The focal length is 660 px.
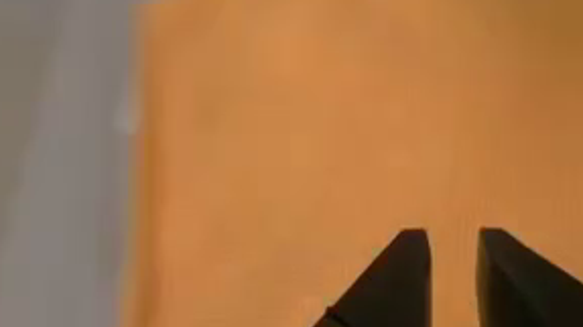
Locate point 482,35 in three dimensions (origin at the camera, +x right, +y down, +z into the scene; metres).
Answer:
(0.051, -0.034, 0.169)

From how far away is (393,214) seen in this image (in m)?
0.16

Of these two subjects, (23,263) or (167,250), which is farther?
(23,263)

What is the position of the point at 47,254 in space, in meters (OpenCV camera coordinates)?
(-0.069, 0.026, 0.203)

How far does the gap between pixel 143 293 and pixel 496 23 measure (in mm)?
118

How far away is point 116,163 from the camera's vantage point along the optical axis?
8.12 inches

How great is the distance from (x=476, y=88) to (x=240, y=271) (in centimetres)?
7.6

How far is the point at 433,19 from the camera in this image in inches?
6.96

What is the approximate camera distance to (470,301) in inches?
5.72

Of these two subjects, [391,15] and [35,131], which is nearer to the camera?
[391,15]

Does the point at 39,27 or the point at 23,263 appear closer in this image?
the point at 23,263

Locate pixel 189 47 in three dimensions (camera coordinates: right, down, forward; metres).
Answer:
(-0.031, -0.036, 0.212)

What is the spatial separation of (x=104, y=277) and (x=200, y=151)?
43 millimetres

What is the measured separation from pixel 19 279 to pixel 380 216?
110 millimetres

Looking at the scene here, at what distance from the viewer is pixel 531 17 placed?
0.17 meters

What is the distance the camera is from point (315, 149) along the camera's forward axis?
0.18m

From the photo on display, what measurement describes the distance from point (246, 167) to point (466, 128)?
61 millimetres

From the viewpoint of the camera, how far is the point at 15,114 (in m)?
0.23

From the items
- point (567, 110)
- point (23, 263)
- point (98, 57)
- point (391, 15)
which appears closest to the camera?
point (567, 110)

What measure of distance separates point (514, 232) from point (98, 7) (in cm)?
16.4

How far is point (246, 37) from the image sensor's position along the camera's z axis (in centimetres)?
20.4

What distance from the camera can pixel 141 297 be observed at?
0.18 metres

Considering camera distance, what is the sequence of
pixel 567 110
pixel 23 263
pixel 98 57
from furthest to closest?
pixel 98 57
pixel 23 263
pixel 567 110
